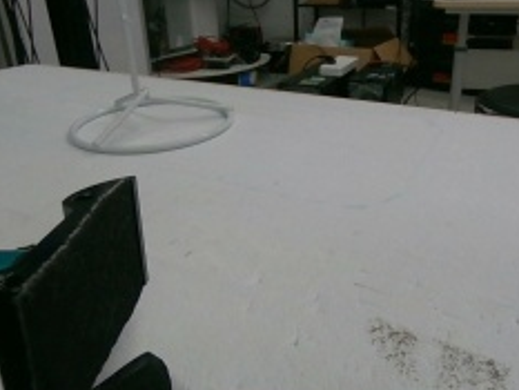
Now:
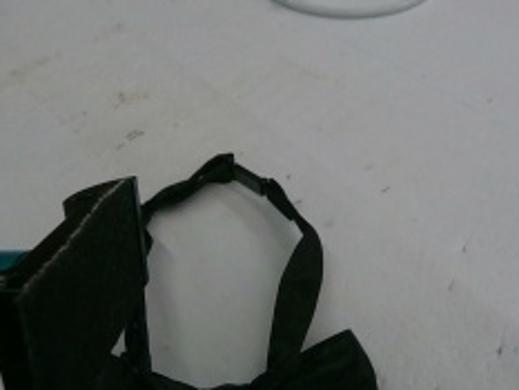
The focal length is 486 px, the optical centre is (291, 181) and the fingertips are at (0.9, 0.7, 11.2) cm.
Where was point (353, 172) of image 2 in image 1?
[158, 248]
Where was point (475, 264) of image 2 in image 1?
[270, 288]
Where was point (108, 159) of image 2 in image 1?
out of view
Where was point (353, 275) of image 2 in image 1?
[157, 318]
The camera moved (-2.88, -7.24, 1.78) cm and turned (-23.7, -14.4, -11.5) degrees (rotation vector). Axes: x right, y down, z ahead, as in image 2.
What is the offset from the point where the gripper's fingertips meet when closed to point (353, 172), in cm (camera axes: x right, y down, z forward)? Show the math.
Same point in image 1: (158, 248)
Lens distortion: small
With the camera's turn undone = (158, 248) rotated by (23.7, 14.4, 11.5) degrees = (292, 29)
Shift in y = 29 − 172 = -143 px
Pixels from centre = 29 − 181 = -152 px
Depth = (focal length × move down − pixels from centre × move ahead) / shift = (486 × (-7.24) − (-152) × 1.78) / (-143) = (-3518.64 − (-270.56)) / (-143) = -3248.08 / (-143) = 22.7 cm
Right of the camera = (x − centre x) × depth / focal length = (353 − 291) × 22.7 / 486 = 2.9 cm
Down from the camera = (y − centre y) × depth / focal length = (172 − 181) × 22.7 / 486 = -0.4 cm
Offset = (right, down, depth) − fingertips = (2.9, -0.4, 22.7) − (0.9, 0.7, 11.2) = (2.0, -1.1, 11.5) cm
Between the fingers? no
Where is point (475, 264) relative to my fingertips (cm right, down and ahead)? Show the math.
Same point in image 1: (270, 288)
Lens distortion: small
With the camera's turn undone = (270, 288) rotated by (23.7, 14.4, 11.5) degrees = (394, 91)
Shift in y = 91 − 264 = -173 px
Pixels from centre = 91 − 181 = -90 px
Depth = (focal length × move down − pixels from centre × move ahead) / shift = (486 × (-7.24) − (-90) × 1.78) / (-173) = (-3518.64 − (-160.2)) / (-173) = -3358.44 / (-173) = 19.4 cm
Right of the camera = (x − centre x) × depth / focal length = (475 − 291) × 19.4 / 486 = 7.3 cm
Down from the camera = (y − centre y) × depth / focal length = (264 − 181) × 19.4 / 486 = 3.3 cm
Offset = (right, down, depth) − fingertips = (7.3, 3.3, 19.4) − (0.9, 0.7, 11.2) = (6.4, 2.6, 8.2) cm
Between the fingers? no
